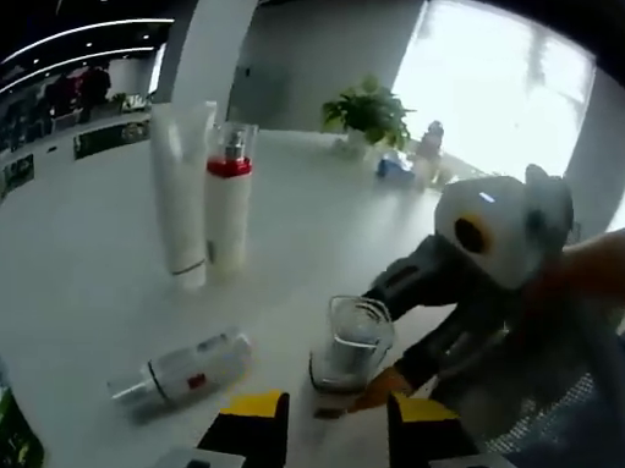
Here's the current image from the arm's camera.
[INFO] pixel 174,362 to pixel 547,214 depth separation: 5.4 centimeters
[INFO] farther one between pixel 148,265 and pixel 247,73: Pixel 247,73
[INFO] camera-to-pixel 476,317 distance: 13.5 centimeters
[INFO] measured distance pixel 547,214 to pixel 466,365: 10.5 centimeters
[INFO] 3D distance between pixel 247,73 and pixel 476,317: 339.4 centimeters
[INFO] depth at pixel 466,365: 12.5 centimeters
